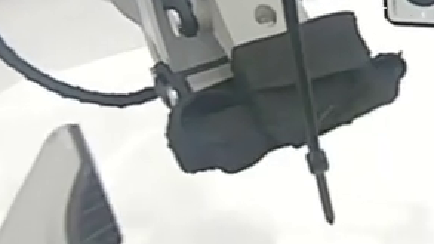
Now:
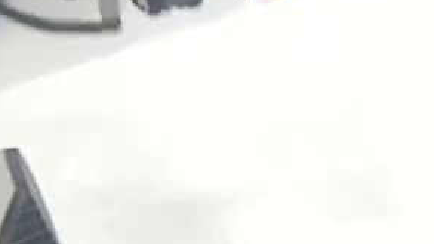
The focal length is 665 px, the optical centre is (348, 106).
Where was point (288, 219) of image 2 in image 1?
out of view
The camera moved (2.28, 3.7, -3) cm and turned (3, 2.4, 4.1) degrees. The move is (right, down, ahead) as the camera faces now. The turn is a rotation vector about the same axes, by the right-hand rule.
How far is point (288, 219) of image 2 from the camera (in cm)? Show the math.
Same point in image 1: out of view, so can't triangulate
Depth ≈ 40.4 cm
